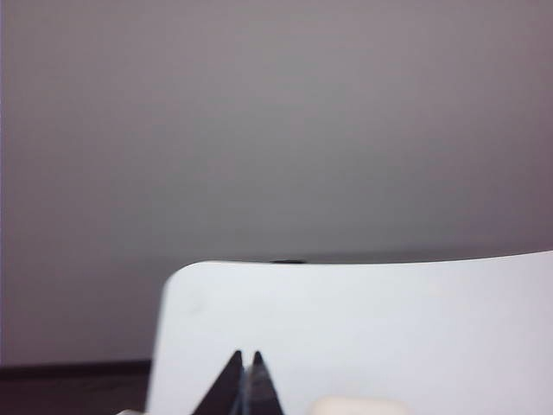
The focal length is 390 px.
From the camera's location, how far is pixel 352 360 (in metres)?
0.398

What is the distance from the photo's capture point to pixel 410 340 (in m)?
0.424

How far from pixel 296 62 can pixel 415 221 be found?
1.520ft

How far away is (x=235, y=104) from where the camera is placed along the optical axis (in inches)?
28.31

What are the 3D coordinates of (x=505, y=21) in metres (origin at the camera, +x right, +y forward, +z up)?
(0.379, 0.674, 0.321)

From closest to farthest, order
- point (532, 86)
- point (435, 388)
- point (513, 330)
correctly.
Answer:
point (435, 388) → point (513, 330) → point (532, 86)

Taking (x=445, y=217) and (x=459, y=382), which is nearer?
(x=459, y=382)

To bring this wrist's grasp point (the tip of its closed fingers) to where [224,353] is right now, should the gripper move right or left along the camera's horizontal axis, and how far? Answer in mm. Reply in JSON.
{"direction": "left", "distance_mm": 51}

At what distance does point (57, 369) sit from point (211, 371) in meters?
0.942

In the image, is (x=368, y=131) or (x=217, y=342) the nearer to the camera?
(x=217, y=342)

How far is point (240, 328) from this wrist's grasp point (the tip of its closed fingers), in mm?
346

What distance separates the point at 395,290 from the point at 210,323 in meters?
0.227

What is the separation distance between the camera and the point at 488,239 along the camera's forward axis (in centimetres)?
96.6

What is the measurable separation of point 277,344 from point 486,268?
0.309 m

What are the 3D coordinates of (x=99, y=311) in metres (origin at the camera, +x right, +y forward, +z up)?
(-0.456, 0.976, -0.255)

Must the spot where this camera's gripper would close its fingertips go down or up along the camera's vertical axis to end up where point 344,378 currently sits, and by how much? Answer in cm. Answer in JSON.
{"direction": "down", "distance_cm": 12.6}

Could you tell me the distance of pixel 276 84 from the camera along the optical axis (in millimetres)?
704

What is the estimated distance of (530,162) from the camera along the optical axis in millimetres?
849

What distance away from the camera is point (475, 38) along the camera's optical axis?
687 millimetres

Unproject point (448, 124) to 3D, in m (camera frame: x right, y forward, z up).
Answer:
(0.327, 0.780, 0.167)

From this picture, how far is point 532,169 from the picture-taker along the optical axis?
86.1 centimetres

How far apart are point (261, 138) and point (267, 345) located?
450mm

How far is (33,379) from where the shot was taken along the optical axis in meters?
1.080

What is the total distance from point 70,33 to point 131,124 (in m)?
0.170

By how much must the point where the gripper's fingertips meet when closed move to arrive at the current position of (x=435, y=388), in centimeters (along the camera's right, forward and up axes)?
(15.3, 27.9, -13.3)

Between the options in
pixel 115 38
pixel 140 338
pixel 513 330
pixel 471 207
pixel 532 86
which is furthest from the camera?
pixel 140 338

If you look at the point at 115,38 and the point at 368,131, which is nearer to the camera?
the point at 115,38
